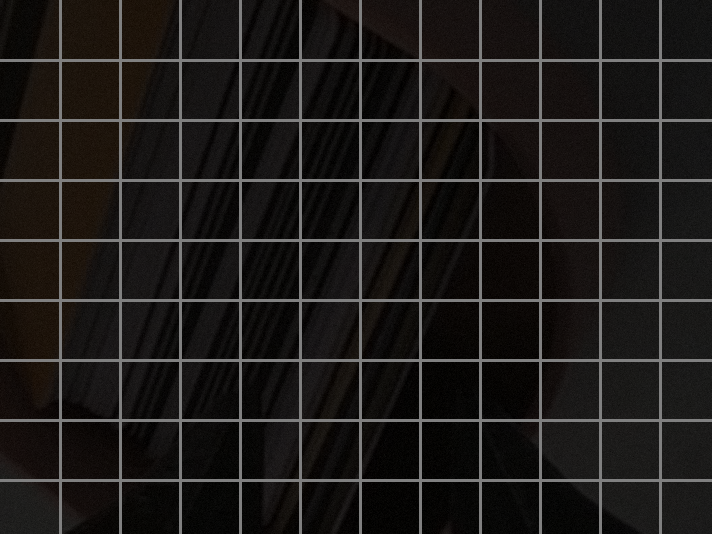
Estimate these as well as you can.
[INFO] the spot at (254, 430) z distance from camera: 13.7 cm.
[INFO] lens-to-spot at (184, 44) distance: 16.5 cm.
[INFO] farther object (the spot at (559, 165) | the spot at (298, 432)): The spot at (298, 432).
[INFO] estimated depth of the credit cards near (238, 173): 17.0 cm.
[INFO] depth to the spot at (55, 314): 19.2 cm.
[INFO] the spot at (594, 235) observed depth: 16.1 cm.
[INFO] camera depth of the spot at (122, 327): 18.7 cm.
